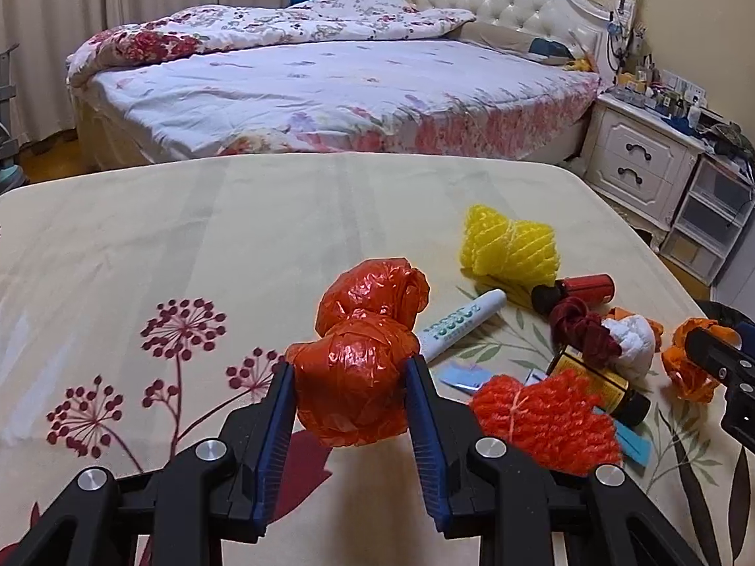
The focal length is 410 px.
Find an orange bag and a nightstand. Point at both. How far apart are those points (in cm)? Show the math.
Orange bag: at (382, 286), depth ≈ 15.2 cm
Nightstand: at (638, 161), depth ≈ 135.5 cm
Offset across the image ≈ 131.1 cm
Depth offset = 135.5 − 15.2 = 120.3 cm
Straight-line distance = √(offset across the image² + depth offset²) = √(131.1² + 120.3²) = 177.9 cm
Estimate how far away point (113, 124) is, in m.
0.852
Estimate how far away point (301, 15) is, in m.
1.758
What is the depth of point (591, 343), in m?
0.198
